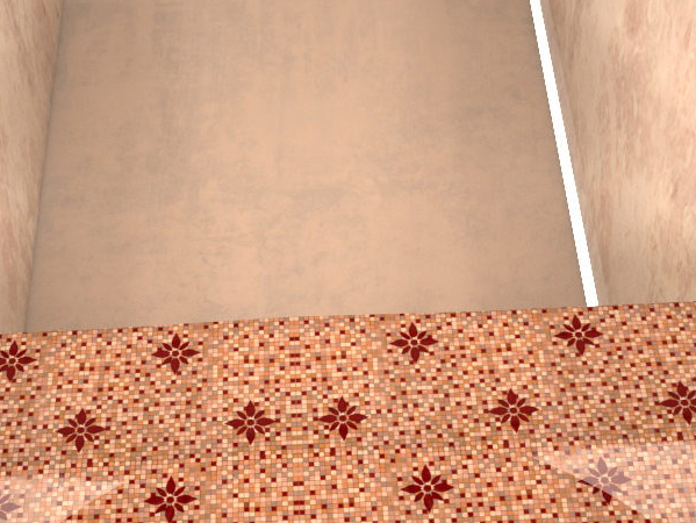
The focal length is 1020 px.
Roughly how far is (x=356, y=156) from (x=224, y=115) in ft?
3.63

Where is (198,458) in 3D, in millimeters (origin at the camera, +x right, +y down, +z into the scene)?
(-491, 643, 3291)

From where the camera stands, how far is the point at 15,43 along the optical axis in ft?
24.1

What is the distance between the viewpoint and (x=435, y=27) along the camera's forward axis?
8.65m

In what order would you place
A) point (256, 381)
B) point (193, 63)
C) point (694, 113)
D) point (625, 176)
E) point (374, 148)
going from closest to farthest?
point (256, 381)
point (694, 113)
point (625, 176)
point (374, 148)
point (193, 63)

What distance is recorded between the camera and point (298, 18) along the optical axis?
8.73 metres

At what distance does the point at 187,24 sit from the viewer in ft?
28.5

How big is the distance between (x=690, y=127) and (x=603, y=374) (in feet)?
7.52

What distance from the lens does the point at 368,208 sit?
25.0 feet

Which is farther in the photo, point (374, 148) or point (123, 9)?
point (123, 9)

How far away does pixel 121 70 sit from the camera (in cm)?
842

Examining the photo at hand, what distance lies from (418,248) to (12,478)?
4.52 metres

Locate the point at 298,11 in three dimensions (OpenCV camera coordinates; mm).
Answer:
(-419, -2061, 8774)

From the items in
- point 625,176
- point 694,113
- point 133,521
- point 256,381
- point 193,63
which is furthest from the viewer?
point 193,63

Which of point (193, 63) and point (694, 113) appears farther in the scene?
point (193, 63)

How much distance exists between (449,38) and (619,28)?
7.41 feet

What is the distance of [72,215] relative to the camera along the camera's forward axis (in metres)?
7.60

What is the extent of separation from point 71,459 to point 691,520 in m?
2.00

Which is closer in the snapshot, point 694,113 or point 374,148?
point 694,113

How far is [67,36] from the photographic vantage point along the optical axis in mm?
8642

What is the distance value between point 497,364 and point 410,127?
477 centimetres

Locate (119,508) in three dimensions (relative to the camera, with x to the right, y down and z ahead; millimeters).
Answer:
(-733, 787, 3195)

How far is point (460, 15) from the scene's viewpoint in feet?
28.6
